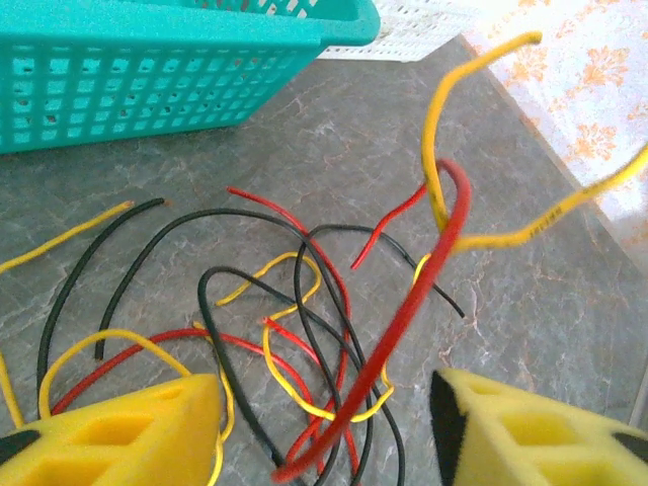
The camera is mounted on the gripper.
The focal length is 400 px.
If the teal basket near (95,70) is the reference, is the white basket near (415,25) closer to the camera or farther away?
farther
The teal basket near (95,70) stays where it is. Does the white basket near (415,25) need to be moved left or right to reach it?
left
